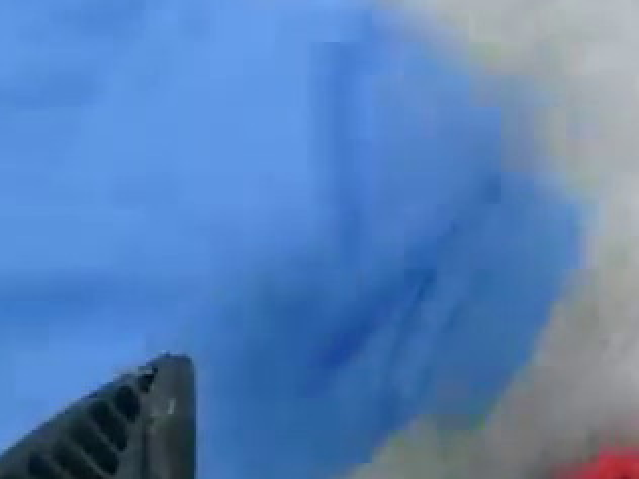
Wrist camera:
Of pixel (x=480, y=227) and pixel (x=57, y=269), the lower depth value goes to pixel (x=57, y=269).
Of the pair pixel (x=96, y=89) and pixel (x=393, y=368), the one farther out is pixel (x=393, y=368).
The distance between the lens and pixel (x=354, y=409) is 21 cm.
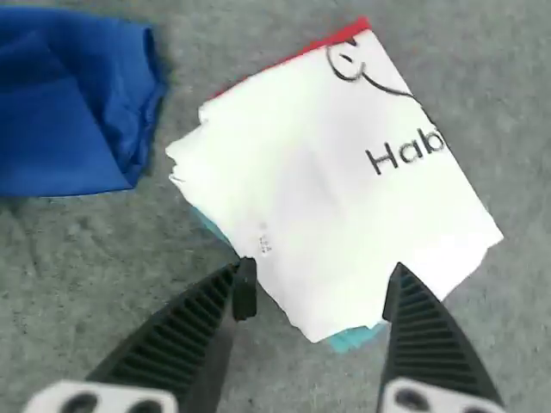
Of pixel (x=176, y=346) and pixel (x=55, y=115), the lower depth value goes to pixel (x=176, y=346).
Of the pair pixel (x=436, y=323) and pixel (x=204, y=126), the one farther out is pixel (x=204, y=126).
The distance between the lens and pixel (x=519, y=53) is 36 cm.
